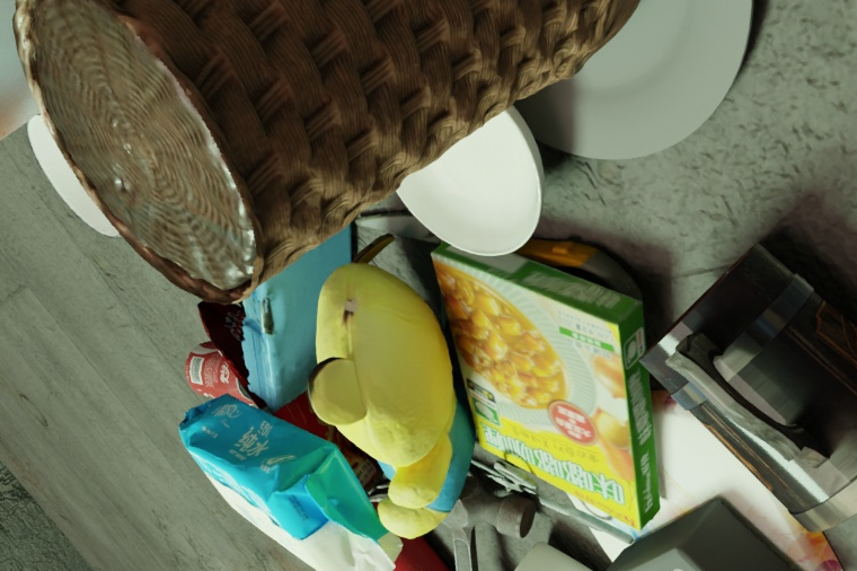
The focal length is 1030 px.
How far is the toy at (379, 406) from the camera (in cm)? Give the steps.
Edges: (323, 281), (452, 507)
Physical size: about 16.8 cm
Size in pixels = sqrt((452 - 323)^2 + (507 - 281)^2) = 260 px
Distance = focal length * physical size / size in pixels = 1030 * 16.8 / 260 = 66.6 cm
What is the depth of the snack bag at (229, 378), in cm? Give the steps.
Edges: (202, 302), (367, 492)
Physical size: about 21.2 cm
Size in pixels = sqrt((367 - 202)^2 + (492 - 302)^2) = 252 px
Distance = focal length * physical size / size in pixels = 1030 * 21.2 / 252 = 86.7 cm
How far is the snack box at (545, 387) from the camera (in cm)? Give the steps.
Edges: (440, 244), (643, 527)
Physical size: about 20.5 cm
Size in pixels = sqrt((643 - 440)^2 + (527 - 244)^2) = 348 px
Distance = focal length * physical size / size in pixels = 1030 * 20.5 / 348 = 60.7 cm
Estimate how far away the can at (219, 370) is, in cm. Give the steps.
Edges: (206, 342), (253, 405)
Physical size: about 7.4 cm
Size in pixels = sqrt((253 - 206)^2 + (405 - 342)^2) = 79 px
Distance = focal length * physical size / size in pixels = 1030 * 7.4 / 79 = 96.5 cm
